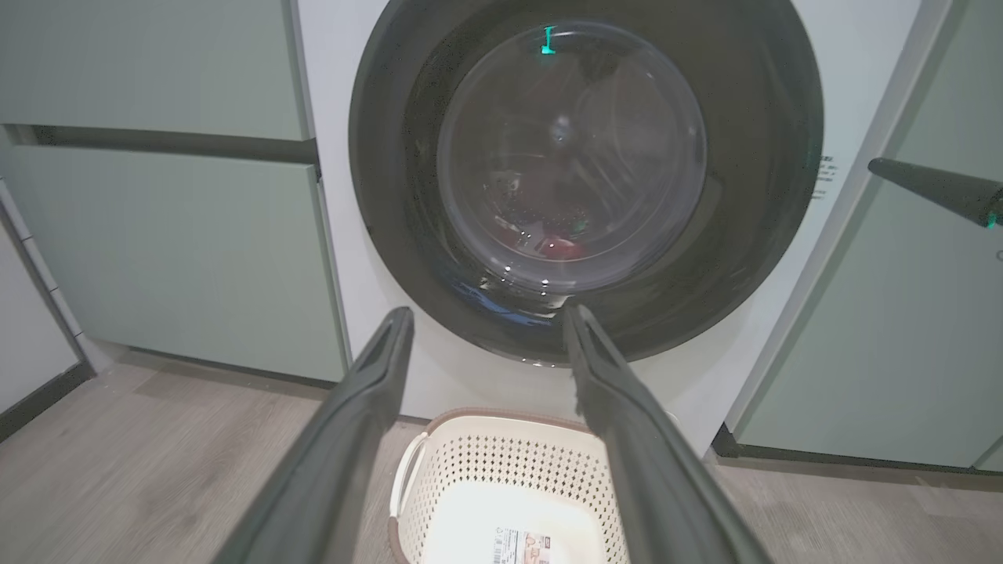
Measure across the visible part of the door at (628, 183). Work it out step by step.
Physical size ≈ 47.2 cm
Edges: (353, 183), (814, 183)
Apparent size = 814 − 353 = 461 px
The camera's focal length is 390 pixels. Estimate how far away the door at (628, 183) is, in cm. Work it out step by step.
Distance from the camera = focal length × physical size / apparent size = 390 × 47.2 / 461 = 39.9 cm
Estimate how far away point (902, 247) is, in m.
0.421
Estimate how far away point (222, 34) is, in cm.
41.1
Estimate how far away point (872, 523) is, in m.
0.576
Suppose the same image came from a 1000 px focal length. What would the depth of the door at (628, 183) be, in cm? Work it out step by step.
Distance from the camera = focal length × physical size / apparent size = 1000 × 47.2 / 461 = 102.4 cm
